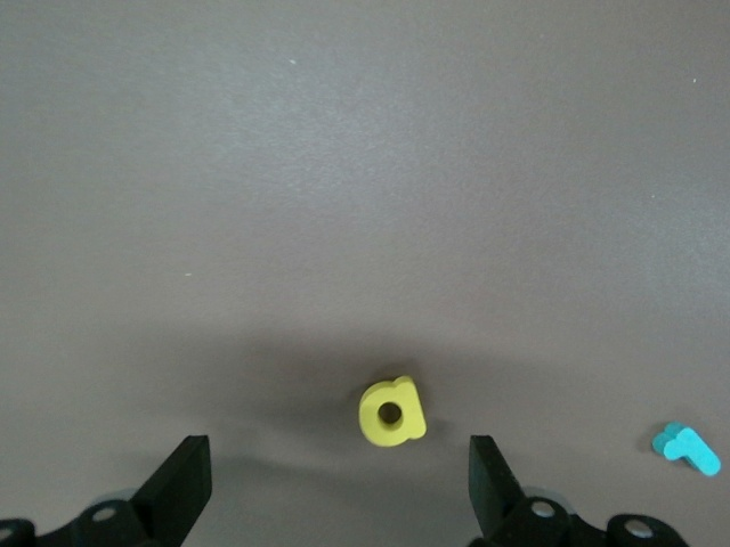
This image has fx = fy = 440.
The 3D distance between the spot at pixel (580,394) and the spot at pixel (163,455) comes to eighteen centimetres.
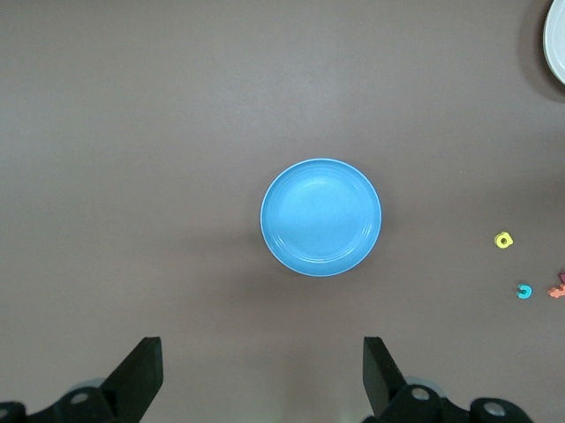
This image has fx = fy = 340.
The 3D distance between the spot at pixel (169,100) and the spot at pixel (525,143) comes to fifty-nine centimetres.
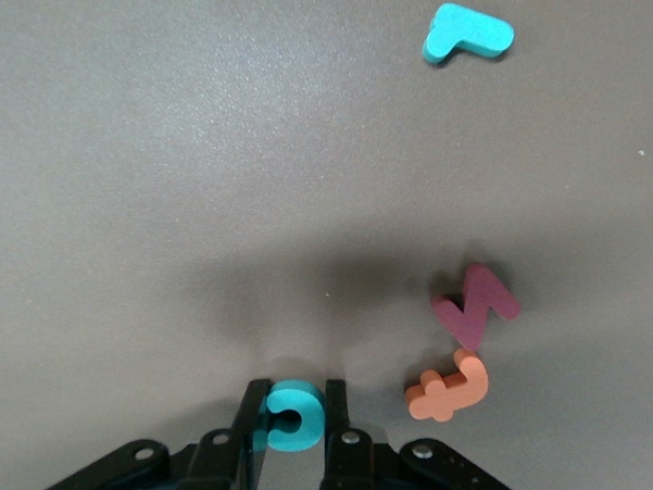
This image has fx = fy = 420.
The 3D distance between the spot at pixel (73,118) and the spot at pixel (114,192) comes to three centimetres.
